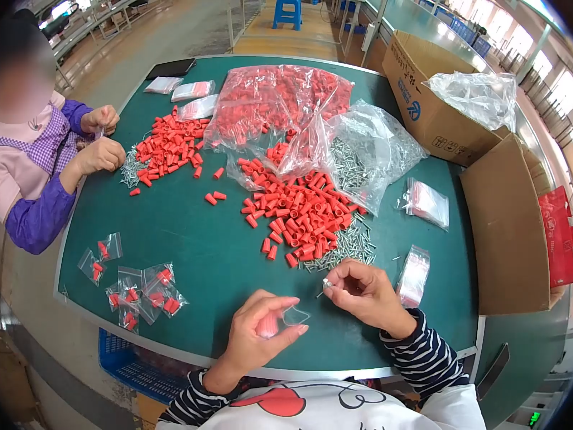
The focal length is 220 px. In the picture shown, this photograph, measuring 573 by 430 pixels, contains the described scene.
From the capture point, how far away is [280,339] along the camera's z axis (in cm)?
23.7

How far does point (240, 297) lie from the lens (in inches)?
12.59

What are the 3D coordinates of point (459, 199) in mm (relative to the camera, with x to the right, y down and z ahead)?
(420, -39, 410)

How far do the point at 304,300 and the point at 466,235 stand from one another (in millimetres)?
397

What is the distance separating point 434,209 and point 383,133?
0.597ft

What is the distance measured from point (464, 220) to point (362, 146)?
0.989 feet

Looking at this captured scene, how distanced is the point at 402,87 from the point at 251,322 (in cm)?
60.5

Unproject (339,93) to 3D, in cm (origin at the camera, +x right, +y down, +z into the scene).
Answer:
(11.6, -26.3, 41.7)

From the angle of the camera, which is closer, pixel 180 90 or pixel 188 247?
pixel 188 247

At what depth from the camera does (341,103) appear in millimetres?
413

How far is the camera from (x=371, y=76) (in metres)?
0.543

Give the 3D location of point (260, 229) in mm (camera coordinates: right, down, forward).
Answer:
(-42, 24, 357)

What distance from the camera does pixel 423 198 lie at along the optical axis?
1.221 ft

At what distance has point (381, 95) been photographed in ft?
1.681

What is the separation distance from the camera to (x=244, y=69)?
0.439m

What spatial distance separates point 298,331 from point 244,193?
242 mm

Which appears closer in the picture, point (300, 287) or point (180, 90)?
point (300, 287)

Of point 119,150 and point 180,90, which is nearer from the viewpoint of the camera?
point 119,150

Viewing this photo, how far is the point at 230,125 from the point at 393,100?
45.0 cm

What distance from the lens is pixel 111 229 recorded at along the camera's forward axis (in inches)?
13.11

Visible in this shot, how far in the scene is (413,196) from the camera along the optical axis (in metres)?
0.377
